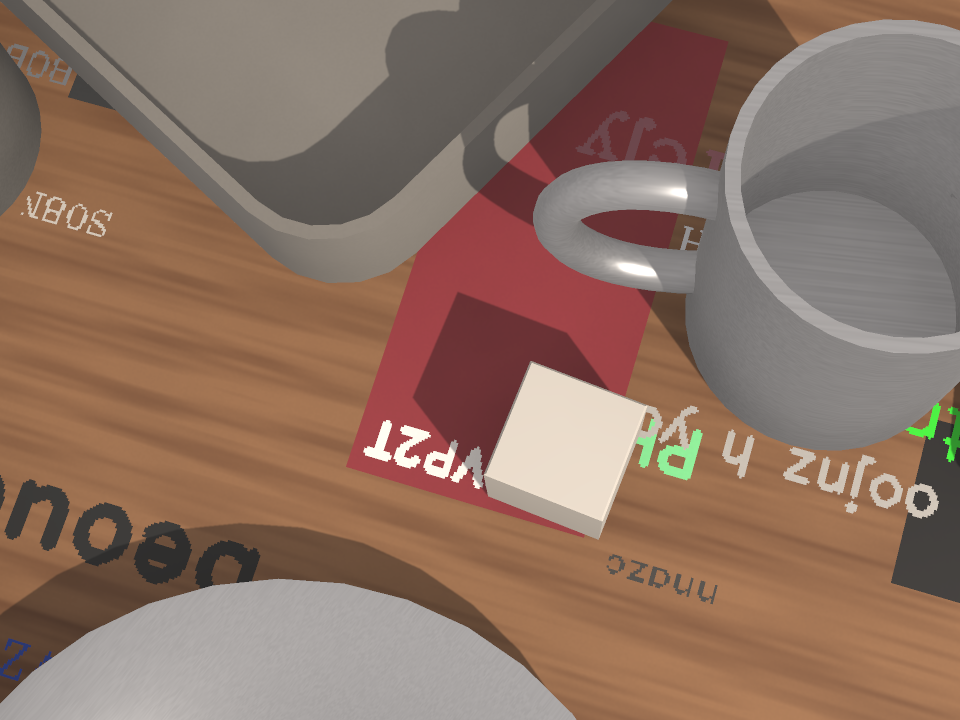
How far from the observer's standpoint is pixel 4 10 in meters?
0.40

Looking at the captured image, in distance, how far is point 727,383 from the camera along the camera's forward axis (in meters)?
0.35

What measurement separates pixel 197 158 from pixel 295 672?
11.9cm

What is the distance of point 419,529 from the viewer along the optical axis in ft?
1.19

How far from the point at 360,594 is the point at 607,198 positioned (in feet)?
0.34

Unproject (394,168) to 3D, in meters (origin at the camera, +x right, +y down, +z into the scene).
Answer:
(-0.021, -0.047, 0.384)

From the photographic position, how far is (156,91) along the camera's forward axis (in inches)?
15.44

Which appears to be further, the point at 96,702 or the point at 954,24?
the point at 954,24

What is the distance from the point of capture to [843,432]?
34.5cm

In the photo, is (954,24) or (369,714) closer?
(369,714)

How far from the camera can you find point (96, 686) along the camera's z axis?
0.34 m

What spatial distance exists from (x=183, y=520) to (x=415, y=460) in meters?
0.06

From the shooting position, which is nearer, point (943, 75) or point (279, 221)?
point (943, 75)

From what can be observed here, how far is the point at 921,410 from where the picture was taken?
1.120ft

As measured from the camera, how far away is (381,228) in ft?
1.16

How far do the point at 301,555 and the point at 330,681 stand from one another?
0.03 meters

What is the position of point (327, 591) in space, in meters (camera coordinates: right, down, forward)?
(-0.034, 0.051, 0.343)
